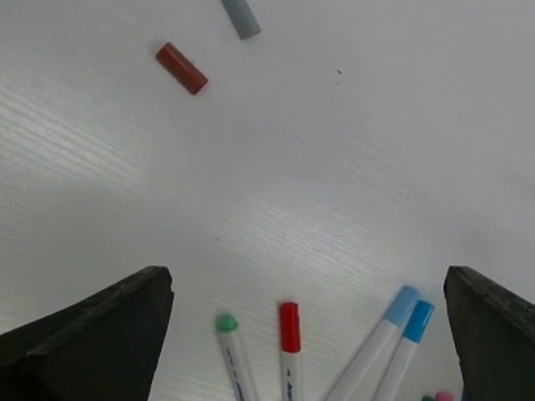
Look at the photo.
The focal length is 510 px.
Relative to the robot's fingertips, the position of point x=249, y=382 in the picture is lower.
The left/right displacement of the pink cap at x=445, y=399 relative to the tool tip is 96 mm to the right.
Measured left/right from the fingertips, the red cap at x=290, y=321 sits 17 mm to the left.
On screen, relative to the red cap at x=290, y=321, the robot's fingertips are higher.
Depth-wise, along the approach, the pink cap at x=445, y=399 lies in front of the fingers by 53 mm.
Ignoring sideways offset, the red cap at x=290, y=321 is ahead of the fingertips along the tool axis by 70 mm.
